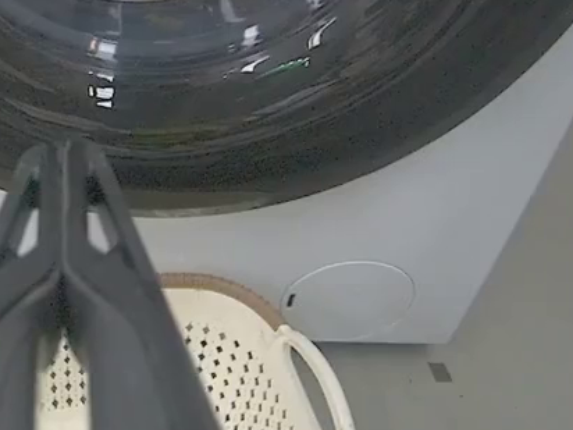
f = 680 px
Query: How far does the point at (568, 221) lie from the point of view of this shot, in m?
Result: 0.946 metres
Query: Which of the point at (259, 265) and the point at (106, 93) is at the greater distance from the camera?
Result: The point at (259, 265)
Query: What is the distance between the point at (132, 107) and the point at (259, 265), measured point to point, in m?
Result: 0.221 metres
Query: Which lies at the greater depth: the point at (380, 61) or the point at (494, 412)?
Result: The point at (494, 412)
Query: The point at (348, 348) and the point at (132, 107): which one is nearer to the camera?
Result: The point at (132, 107)
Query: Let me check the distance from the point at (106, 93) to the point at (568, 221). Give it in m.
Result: 0.682 metres
